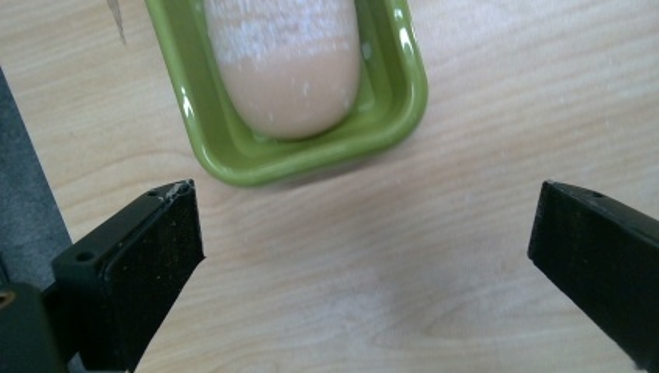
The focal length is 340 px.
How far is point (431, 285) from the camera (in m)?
0.166
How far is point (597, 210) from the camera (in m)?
0.072
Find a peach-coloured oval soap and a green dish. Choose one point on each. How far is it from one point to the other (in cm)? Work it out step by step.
Peach-coloured oval soap: pixel (285, 42), depth ≈ 12.1 cm
Green dish: pixel (246, 159), depth ≈ 14.0 cm
Gap in the image plane ≈ 4.4 cm
Depth gap = 14.0 - 12.1 = 1.9 cm
Distance = √(gap in the image plane² + depth gap²) = √(4.4² + 1.9²) = 4.8 cm
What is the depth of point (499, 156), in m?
0.154
